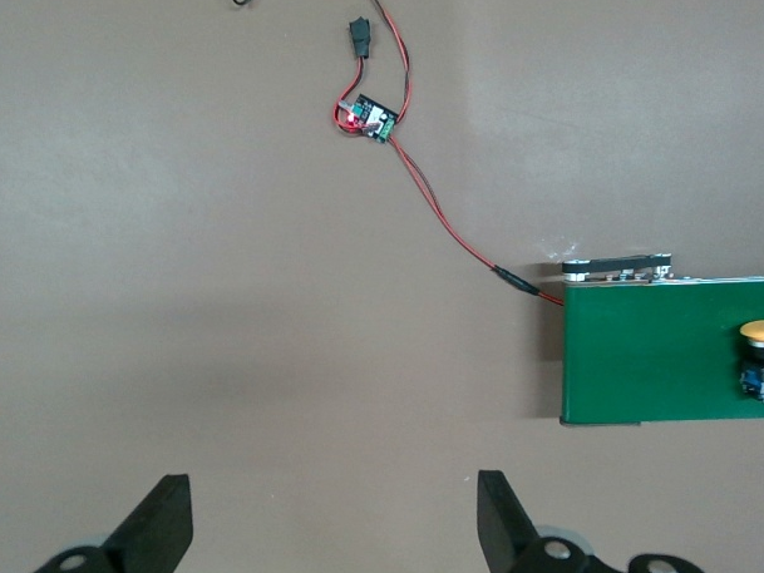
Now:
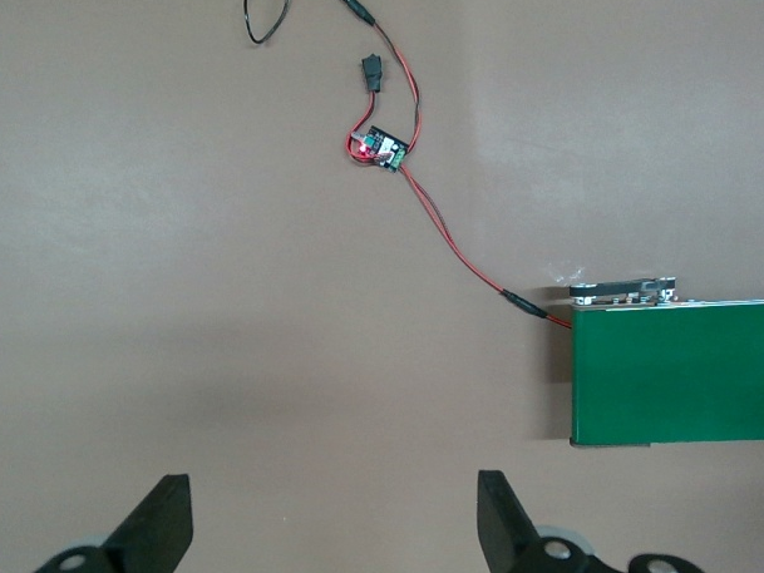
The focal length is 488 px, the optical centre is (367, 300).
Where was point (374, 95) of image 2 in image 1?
[362, 62]
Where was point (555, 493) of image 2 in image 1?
[544, 471]
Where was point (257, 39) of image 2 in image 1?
[239, 0]
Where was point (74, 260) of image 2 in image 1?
[53, 234]
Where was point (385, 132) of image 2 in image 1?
[374, 100]
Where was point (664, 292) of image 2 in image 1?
[659, 269]
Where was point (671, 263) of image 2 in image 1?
[668, 239]
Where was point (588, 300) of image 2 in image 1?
[581, 276]
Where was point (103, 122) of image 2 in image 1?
[79, 88]
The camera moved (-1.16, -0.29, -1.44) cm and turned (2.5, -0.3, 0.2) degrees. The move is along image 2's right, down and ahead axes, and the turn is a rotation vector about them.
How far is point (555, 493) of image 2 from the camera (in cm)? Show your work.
Match in image 1: (544, 471)
Lens distortion: small
With the camera's turn undone = (544, 471) rotated by (-2.5, 0.3, -0.2) degrees = (550, 495)
Disparity in x = 550 - 555 = -5 px, too small to triangulate
Depth by eye ≈ 60.5 cm
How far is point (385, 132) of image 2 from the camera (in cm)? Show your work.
Match in image 1: (374, 100)
Lens distortion: small
With the camera's turn undone = (374, 100) rotated by (-2.5, 0.3, -0.2) degrees = (376, 124)
Disparity in x = 376 - 385 = -9 px, too small to triangulate
Depth by eye ≈ 55.8 cm
